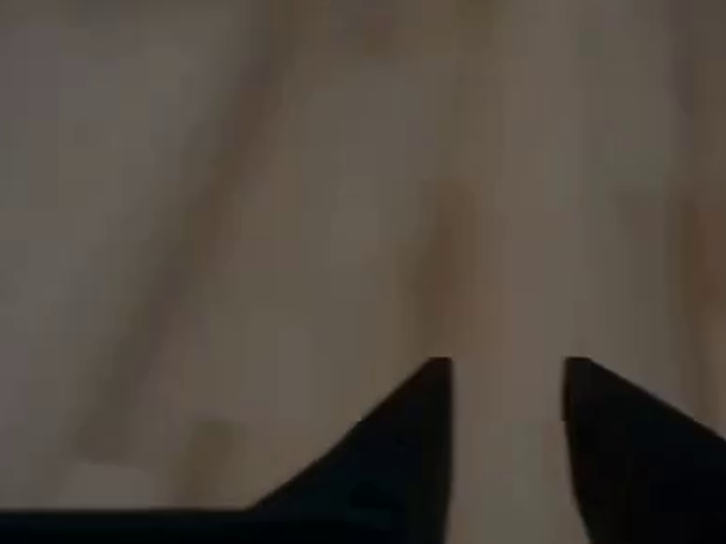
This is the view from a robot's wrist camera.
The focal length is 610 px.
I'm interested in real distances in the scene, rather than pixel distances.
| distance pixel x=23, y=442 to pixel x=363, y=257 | 6.7 inches |
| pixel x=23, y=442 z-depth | 11.1 inches |
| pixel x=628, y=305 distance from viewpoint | 11.1 inches |
